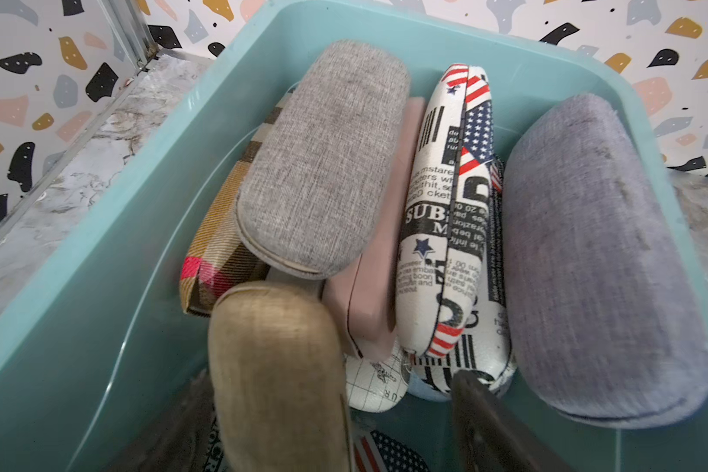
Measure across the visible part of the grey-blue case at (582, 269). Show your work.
Actual size ≈ 14.4 cm
Endpoints: (527, 131), (646, 427)
Size in pixels = √((646 − 527)² + (427 − 131)²) = 319 px
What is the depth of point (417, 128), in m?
0.171
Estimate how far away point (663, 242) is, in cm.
10.6
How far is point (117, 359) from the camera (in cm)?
12.1
